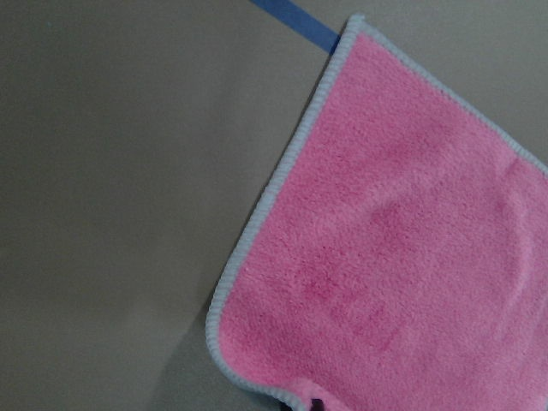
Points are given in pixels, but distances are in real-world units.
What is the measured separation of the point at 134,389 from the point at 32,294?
0.194 ft

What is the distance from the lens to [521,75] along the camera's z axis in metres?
0.232

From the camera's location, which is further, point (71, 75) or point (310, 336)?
point (310, 336)

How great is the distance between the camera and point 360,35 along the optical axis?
0.192 meters

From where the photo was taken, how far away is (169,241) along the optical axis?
17.2cm

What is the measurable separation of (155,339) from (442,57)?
0.200 meters

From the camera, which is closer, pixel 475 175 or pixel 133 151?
pixel 133 151

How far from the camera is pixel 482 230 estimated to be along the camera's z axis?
0.230 meters

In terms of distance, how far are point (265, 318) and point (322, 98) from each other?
0.353 feet

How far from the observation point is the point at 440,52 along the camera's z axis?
8.28 inches

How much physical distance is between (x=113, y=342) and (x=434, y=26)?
0.219 metres

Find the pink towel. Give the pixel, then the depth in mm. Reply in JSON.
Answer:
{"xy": [411, 258], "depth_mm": 214}

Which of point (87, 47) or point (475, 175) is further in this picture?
point (475, 175)

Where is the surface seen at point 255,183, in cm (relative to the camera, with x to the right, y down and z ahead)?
(-0.8, -1.1, 18.2)

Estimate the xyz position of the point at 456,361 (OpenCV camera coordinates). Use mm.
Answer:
(107, 91, 233)

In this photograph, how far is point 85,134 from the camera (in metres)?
0.156

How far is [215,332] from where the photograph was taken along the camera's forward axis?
0.594ft

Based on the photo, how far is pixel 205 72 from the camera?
0.556 feet
